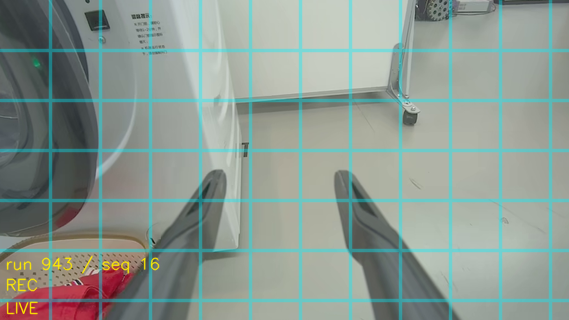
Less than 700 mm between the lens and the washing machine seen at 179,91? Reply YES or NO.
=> YES
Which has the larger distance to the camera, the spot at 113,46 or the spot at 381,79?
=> the spot at 381,79
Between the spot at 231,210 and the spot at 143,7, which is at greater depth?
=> the spot at 231,210
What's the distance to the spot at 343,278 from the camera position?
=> 518 mm
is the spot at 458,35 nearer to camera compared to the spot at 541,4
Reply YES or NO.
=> YES
